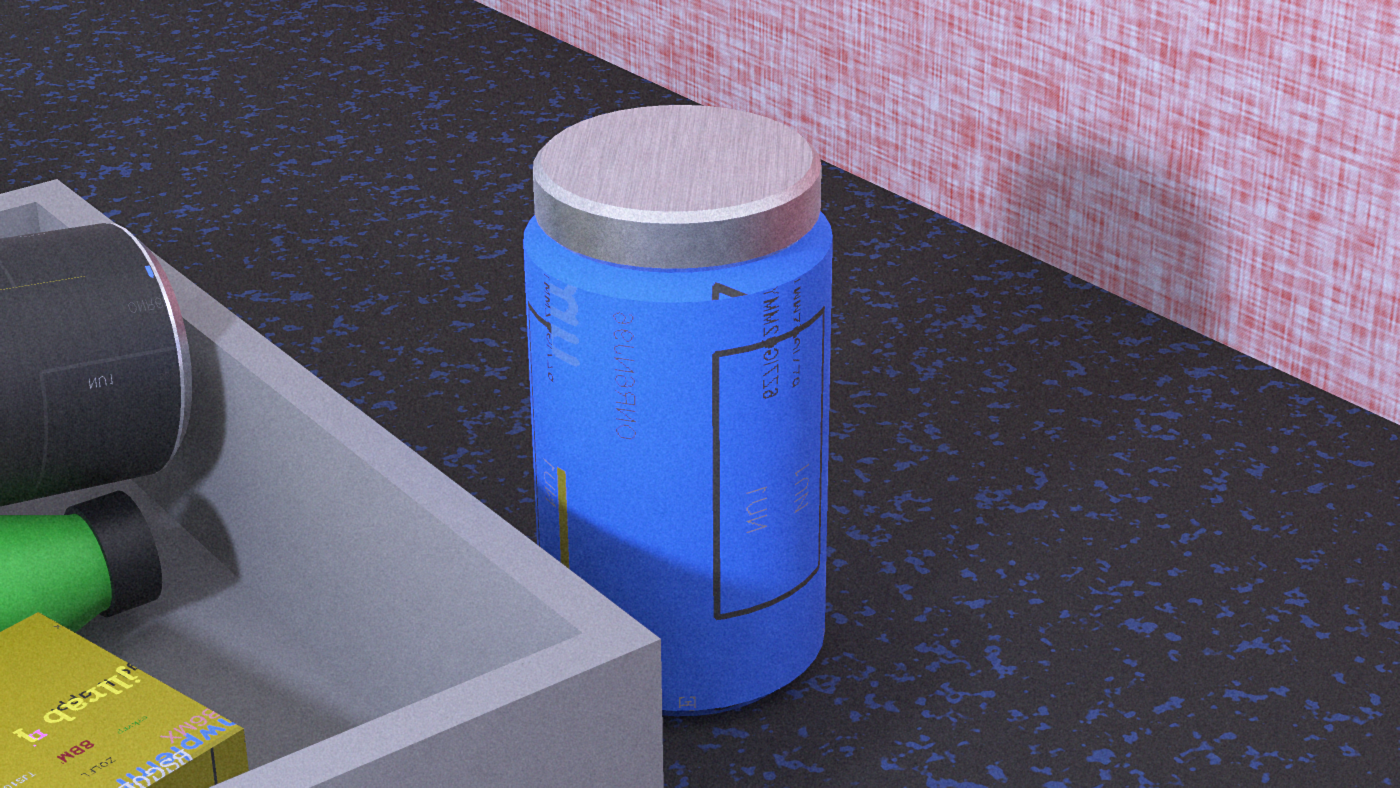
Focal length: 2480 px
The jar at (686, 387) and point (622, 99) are 429 mm apart.
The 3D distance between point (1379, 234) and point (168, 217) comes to 418 mm.
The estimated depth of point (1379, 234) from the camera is 727 mm.
